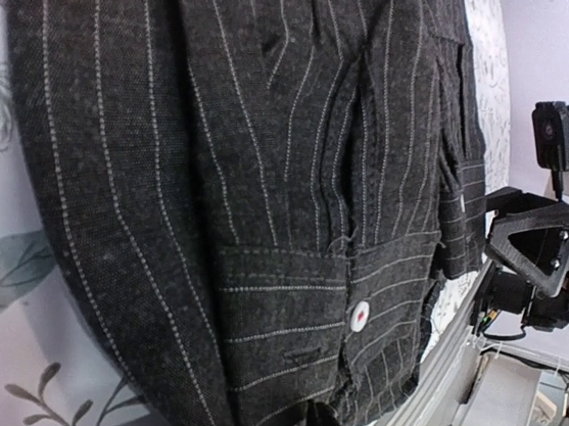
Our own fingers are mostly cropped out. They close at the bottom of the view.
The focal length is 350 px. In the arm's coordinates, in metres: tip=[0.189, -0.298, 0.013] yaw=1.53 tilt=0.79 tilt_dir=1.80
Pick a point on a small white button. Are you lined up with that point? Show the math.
Small white button: pixel (362, 312)
Where the gripper would land, going straight down: (256, 416)
Offset right in the image ≈ 0.052 m
Offset up in the image ≈ 0.016 m
Image right, in the arm's axes = (cos(yaw), sin(yaw)) = (cos(1.53), sin(1.53)) = (0.041, 0.999)
Image up, in the arm's axes = (-sin(yaw), cos(yaw)) = (-0.999, 0.041)
Move = offset right · image right + offset up · image up = 0.052 · (0.041, 0.999) + 0.016 · (-0.999, 0.041) = (-0.014, 0.053) m
New position = tip + move = (0.189, -0.298) + (-0.014, 0.053) = (0.175, -0.245) m
Length of the move = √((-0.014)² + 0.053²) = 0.055 m
Lined up (within 0.02 m)? 0.055 ≥ 0.02, so no
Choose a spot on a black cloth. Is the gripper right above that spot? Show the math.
Black cloth: pixel (252, 168)
Where the gripper would land, going straight down: (256, 416)
Offset right in the image ≈ 0.002 m
Offset up in the image ≈ 0.070 m
Image right, in the arm's axes = (cos(yaw), sin(yaw)) = (cos(1.53), sin(1.53)) = (0.041, 0.999)
Image up, in the arm's axes = (-sin(yaw), cos(yaw)) = (-0.999, 0.041)
Move = offset right · image right + offset up · image up = 0.002 · (0.041, 0.999) + 0.070 · (-0.999, 0.041) = (-0.070, 0.005) m
New position = tip + move = (0.189, -0.298) + (-0.070, 0.005) = (0.119, -0.293) m
Length of the move = √((-0.070)² + 0.005²) = 0.070 m
Lined up (within 0.02 m)? 0.070 ≥ 0.02, so no
